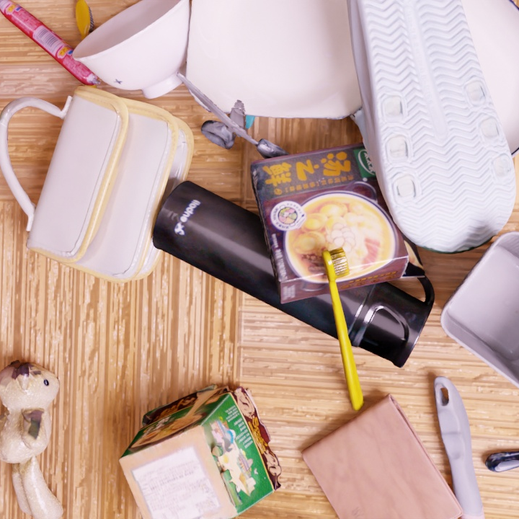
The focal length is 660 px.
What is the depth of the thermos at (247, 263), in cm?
58.2
